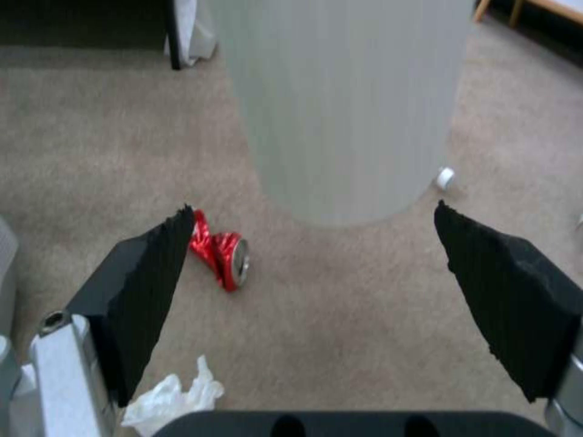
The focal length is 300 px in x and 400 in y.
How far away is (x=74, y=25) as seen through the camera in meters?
0.973

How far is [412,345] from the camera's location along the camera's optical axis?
16.02 inches

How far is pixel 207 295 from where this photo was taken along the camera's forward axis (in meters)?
0.431

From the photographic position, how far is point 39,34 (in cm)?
90.9

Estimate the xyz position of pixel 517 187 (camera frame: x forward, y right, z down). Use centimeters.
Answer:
(64.5, 49.4, -5.3)

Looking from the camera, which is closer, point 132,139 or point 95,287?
point 95,287

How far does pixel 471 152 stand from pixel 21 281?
890mm

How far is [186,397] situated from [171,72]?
718 millimetres

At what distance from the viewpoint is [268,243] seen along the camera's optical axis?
495 millimetres

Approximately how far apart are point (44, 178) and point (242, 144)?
37.2cm

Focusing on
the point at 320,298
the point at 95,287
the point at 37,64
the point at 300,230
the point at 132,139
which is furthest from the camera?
the point at 37,64

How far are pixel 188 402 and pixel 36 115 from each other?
0.663 m

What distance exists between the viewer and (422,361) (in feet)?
1.288

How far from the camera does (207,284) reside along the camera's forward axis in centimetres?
44.2

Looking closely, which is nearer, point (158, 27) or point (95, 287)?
point (95, 287)

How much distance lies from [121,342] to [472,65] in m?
1.301

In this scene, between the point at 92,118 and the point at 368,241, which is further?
the point at 92,118

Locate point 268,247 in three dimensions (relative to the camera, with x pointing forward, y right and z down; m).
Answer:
(0.492, -0.040, 0.034)

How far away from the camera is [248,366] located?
0.375m

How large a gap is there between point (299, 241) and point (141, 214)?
0.895 feet

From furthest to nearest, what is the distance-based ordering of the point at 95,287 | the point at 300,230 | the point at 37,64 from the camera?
the point at 37,64
the point at 300,230
the point at 95,287

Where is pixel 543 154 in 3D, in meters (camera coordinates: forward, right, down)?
(0.736, 0.629, -0.123)

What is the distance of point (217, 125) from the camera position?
2.266 feet
